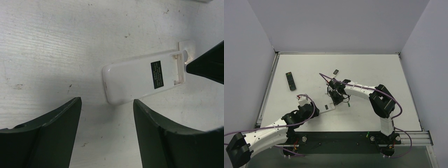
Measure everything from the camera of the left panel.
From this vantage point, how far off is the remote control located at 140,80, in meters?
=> 0.180 m
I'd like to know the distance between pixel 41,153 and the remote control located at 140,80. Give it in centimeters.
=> 13.9 cm
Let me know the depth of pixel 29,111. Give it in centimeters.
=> 15.0 cm
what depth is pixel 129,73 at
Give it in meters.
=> 0.173 m
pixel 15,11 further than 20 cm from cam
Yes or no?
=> no
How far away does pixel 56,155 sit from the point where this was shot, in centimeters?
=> 8.7 cm
